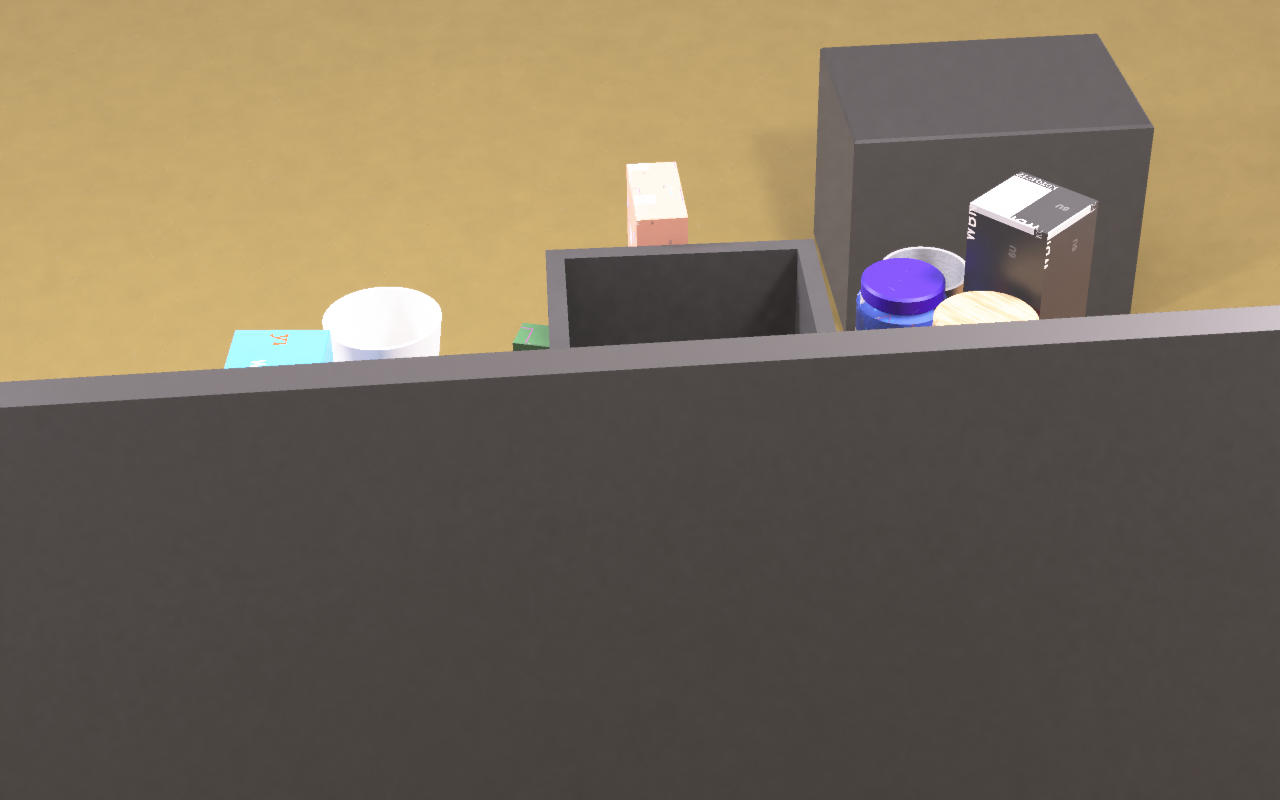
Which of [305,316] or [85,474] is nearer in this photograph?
[85,474]

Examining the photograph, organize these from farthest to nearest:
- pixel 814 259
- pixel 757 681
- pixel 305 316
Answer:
pixel 305 316
pixel 814 259
pixel 757 681

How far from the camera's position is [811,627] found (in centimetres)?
106.4

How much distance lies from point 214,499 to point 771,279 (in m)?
0.76

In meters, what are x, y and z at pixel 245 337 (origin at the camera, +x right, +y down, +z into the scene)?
(-0.279, -0.044, 1.591)

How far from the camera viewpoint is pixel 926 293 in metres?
1.70

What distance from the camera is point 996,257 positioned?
1.68m

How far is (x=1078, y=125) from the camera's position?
316.9 cm

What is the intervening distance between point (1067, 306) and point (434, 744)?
30.82 inches

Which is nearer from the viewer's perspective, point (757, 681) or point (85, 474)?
point (85, 474)

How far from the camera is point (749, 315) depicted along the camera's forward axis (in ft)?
5.56

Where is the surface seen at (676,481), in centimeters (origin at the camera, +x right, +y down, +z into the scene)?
(1.6, 3.7, 100.8)

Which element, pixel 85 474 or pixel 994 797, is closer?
pixel 85 474

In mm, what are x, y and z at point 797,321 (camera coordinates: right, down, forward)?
(118, -59, 1688)

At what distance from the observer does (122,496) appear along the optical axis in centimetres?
98.6

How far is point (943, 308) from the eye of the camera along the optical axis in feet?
5.44

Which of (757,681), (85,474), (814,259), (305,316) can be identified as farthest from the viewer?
(305,316)

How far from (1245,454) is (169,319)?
2.57 meters

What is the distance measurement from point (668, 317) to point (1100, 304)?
1.77m

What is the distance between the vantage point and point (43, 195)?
12.192 feet

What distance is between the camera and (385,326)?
175.0cm

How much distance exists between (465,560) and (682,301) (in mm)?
688

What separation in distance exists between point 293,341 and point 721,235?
6.690ft
